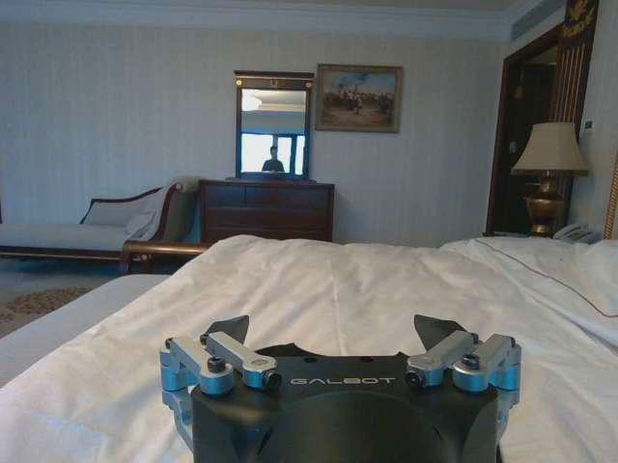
1. Give me the depth of the spot at (101, 114). (in metres)
3.63 meters
2. In this picture, how far from the camera is the spot at (40, 126)? (in metres)
3.65 meters
3. Is the spot at (485, 160) less than 5.6 meters out from the lens? Reply YES or NO.
YES
4. Tell me the distance from the camera to the spot at (18, 100). (in metres)
3.61 meters
